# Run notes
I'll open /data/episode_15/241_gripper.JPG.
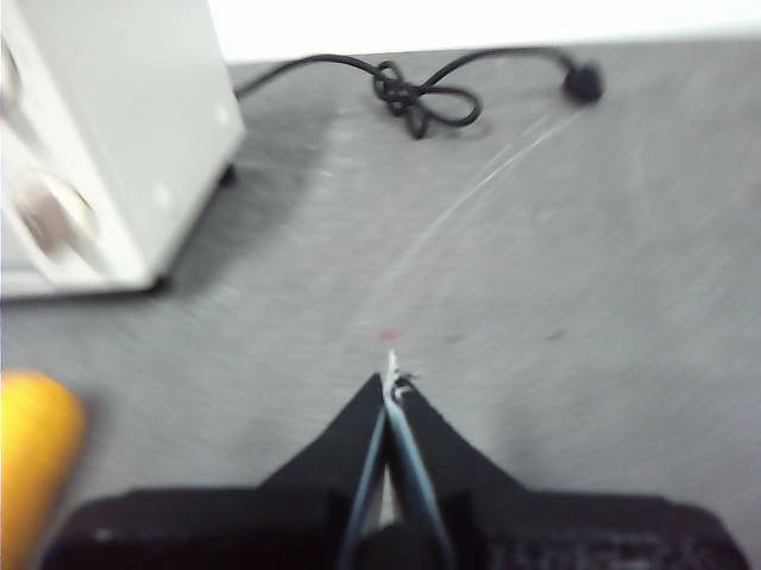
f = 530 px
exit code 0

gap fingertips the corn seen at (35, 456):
187 millimeters.
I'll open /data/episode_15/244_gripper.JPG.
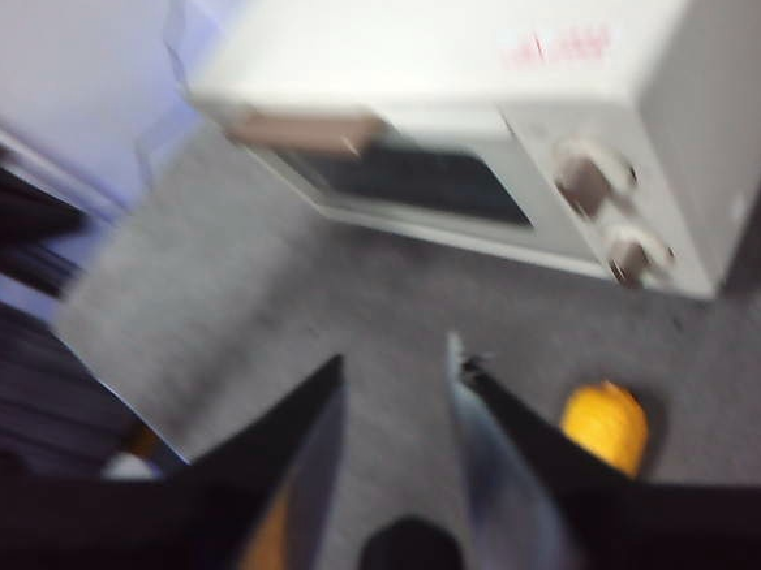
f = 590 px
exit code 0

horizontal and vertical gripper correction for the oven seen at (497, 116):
43 millimeters right, 35 millimeters up.
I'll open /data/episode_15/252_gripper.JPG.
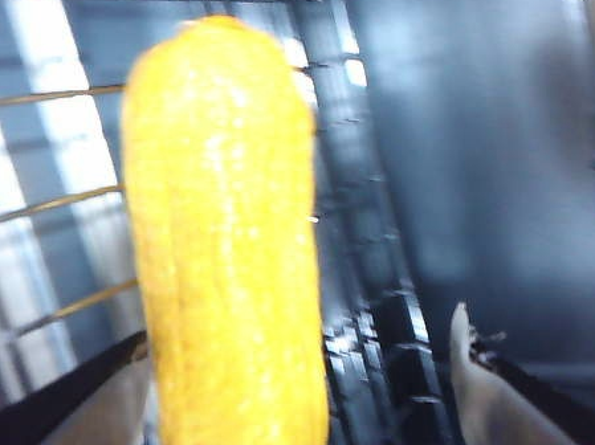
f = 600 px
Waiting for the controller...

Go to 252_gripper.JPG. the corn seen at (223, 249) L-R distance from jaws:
17 millimeters left.
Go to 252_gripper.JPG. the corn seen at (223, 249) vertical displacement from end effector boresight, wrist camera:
24 millimeters up.
